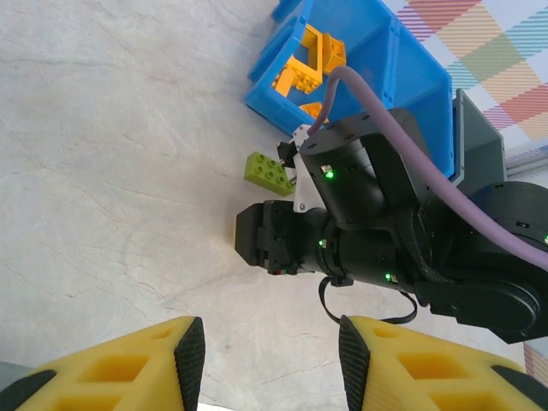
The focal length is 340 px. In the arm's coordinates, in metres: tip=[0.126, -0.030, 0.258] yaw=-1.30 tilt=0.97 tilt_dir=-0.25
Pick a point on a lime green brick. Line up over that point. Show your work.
Lime green brick: at (265, 171)
Spot straight below the gripper: (99, 328)
Gap right in the picture ≈ 0.153 m
Gap up in the picture ≈ 0.175 m
Picture right, in the arm's axes = (cos(yaw), sin(yaw)) = (cos(-1.30), sin(-1.30)) = (0.267, -0.964)
Picture up, in the arm's axes = (-sin(yaw), cos(yaw)) = (0.964, 0.267)
Move = gap right × picture right + gap up × picture up = 0.153 × (0.267, -0.964) + 0.175 × (0.964, 0.267) = (0.210, -0.101) m
New position = tip + move = (0.126, -0.030) + (0.210, -0.101) = (0.336, -0.131) m
Length of the move = √(0.210² + (-0.101)²) = 0.233 m
Lined up before moving (within 0.02 m)? 0.233 ≥ 0.02, so no
